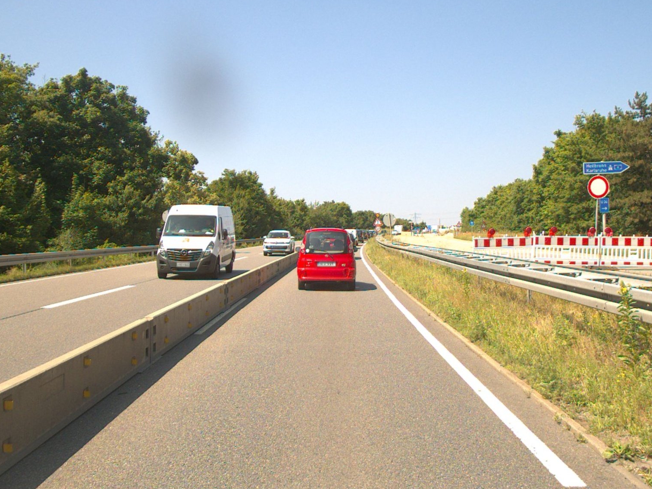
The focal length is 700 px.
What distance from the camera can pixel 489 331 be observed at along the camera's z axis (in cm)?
974

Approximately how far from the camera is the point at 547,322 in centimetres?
948

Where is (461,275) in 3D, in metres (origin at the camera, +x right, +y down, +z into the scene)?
(3.29, 0.71, 16.90)

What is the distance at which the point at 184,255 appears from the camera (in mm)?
24079

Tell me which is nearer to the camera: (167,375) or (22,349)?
(167,375)

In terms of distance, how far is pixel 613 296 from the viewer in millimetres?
7639

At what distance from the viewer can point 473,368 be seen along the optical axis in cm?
805

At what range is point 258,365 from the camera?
8.19 meters

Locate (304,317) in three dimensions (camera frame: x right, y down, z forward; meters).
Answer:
(-0.39, 1.28, 12.92)

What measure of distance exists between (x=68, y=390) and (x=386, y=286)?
14.9 meters

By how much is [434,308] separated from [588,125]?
55348 mm

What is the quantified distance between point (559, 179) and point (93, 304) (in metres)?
54.0

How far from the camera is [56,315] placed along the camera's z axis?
12727 millimetres

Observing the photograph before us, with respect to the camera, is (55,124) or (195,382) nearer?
(195,382)

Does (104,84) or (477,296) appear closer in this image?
(477,296)

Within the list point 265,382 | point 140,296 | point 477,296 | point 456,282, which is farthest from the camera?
point 140,296

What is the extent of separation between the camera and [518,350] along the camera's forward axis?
840cm

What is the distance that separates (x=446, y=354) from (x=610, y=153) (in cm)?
5254

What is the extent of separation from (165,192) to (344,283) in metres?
38.6

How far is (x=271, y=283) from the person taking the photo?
843 inches

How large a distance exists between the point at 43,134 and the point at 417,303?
39.0m

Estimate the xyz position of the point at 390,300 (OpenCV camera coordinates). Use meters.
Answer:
(1.49, 1.24, 16.13)

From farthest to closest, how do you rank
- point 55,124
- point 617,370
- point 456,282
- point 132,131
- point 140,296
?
point 132,131
point 55,124
point 140,296
point 456,282
point 617,370
